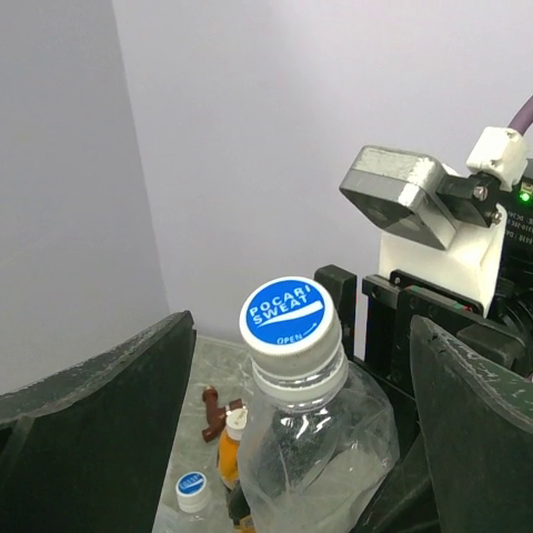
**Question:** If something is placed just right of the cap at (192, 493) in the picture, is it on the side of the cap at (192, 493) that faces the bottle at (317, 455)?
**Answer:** Yes

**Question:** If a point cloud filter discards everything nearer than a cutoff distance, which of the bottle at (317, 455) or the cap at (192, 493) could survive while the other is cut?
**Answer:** The cap

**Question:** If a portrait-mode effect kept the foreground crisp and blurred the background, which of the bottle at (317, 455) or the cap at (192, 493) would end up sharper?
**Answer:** The bottle

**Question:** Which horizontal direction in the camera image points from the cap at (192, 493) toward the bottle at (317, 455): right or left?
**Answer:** Right

